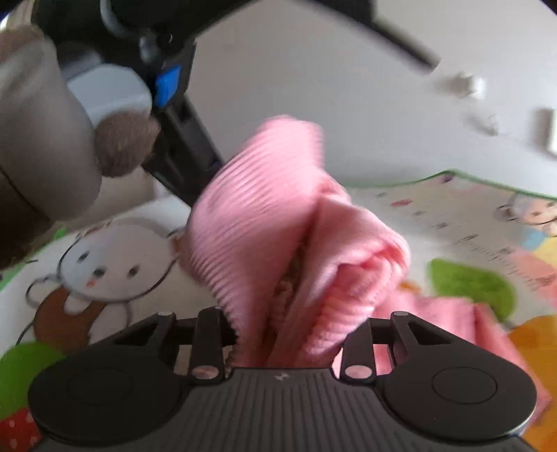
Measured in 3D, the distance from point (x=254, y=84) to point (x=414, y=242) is 92 centimeters.
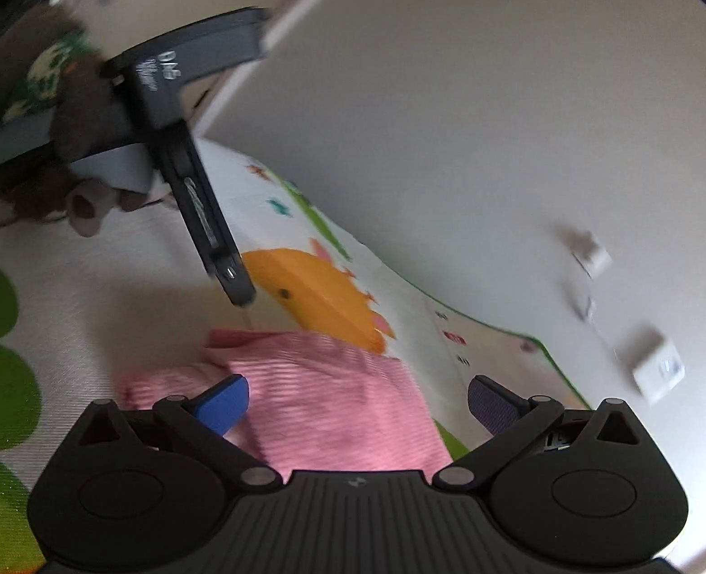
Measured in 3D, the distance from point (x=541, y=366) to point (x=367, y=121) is 90 centimeters.
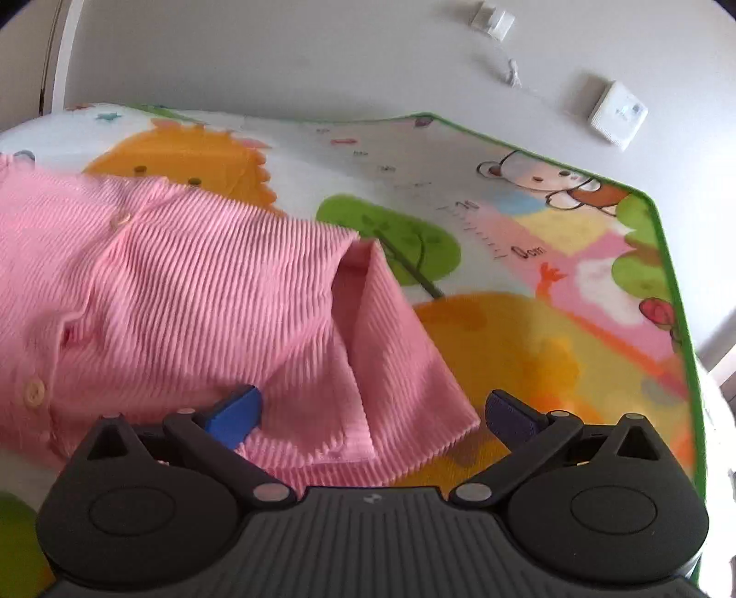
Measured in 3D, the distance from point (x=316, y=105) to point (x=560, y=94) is 65 centimeters.
